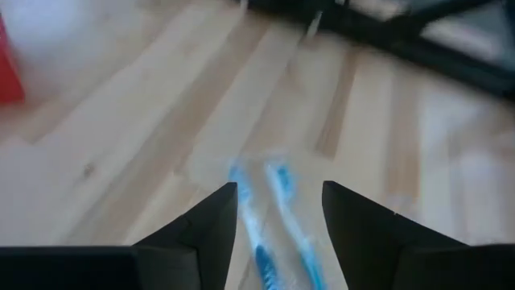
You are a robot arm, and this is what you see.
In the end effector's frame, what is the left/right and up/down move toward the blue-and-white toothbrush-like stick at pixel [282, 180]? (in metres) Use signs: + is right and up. [0.010, -0.052]
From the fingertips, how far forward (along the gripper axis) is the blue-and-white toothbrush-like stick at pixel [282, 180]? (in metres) 0.113
